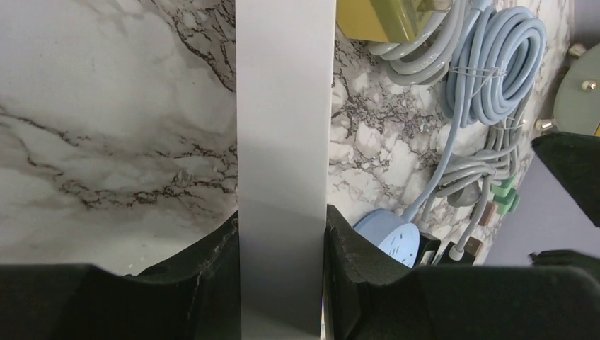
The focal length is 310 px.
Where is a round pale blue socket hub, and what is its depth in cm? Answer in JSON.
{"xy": [382, 227], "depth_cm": 26.1}
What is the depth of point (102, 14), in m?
0.103
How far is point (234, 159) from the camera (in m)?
0.159
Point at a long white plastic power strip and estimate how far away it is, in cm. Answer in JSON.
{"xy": [284, 28], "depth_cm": 9.1}
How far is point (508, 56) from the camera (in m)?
0.255
